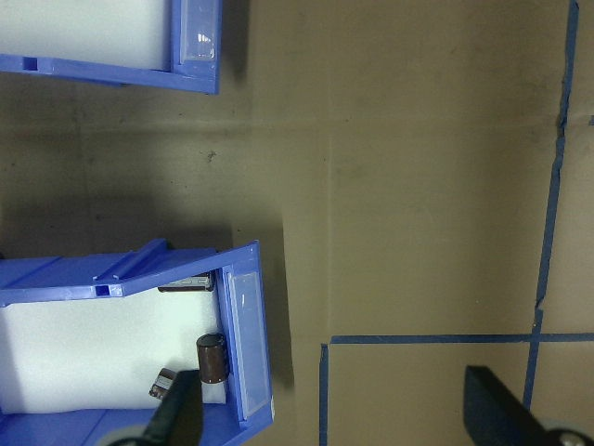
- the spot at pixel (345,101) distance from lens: 427mm
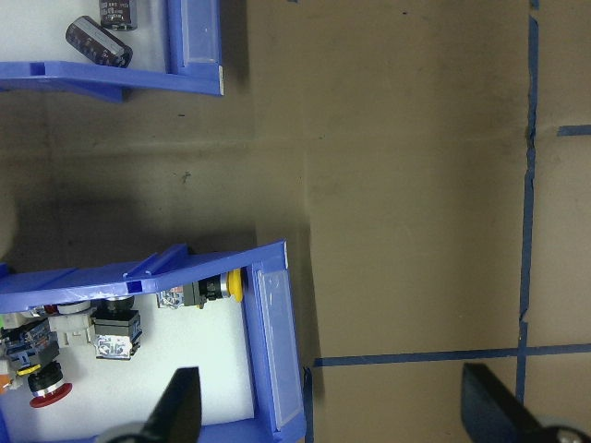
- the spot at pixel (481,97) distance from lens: 428mm
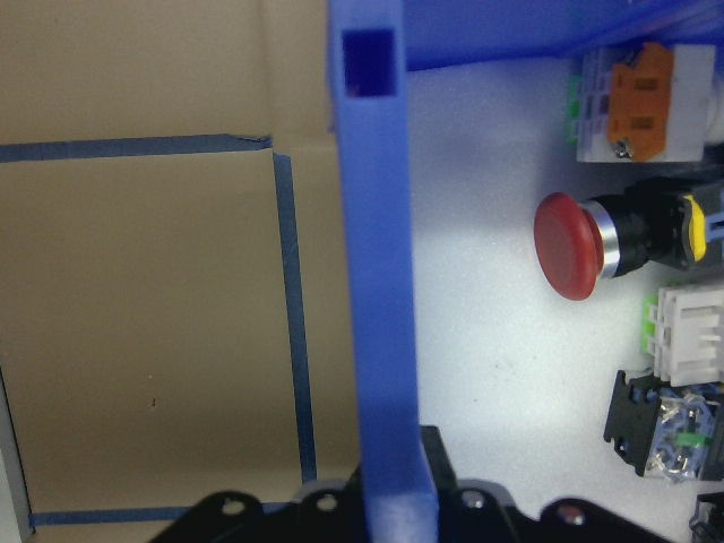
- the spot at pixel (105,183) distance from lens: 307mm
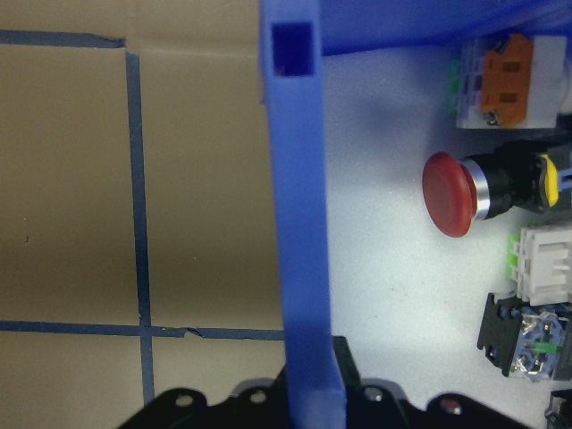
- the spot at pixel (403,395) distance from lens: 117mm
